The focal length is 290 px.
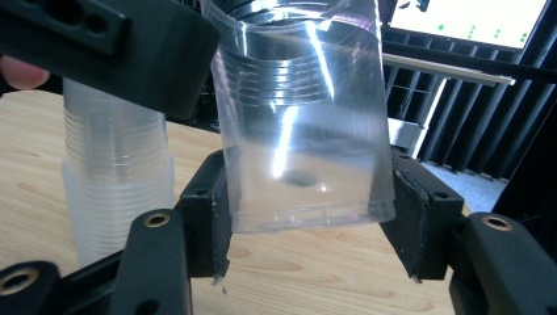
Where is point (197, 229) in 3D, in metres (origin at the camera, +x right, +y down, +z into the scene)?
(-0.020, 0.018, 0.071)

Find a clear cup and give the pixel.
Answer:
(302, 131)

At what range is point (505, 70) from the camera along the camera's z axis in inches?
41.70

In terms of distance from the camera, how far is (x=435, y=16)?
1435 mm

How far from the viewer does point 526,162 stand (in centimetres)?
107.1

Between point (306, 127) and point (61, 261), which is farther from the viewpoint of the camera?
point (61, 261)

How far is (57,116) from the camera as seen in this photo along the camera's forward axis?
18.34 inches

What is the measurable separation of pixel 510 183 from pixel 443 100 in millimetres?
980

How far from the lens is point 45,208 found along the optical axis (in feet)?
0.906

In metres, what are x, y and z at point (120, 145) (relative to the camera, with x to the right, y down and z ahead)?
(-0.094, -0.007, 0.169)

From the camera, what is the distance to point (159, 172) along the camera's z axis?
194 millimetres

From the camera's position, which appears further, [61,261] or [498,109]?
[498,109]

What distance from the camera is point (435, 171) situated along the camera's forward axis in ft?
6.637

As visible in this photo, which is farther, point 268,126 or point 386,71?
point 386,71

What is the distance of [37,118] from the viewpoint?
445mm

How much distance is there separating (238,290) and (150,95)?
0.208 m

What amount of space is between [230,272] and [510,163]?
240.2 centimetres
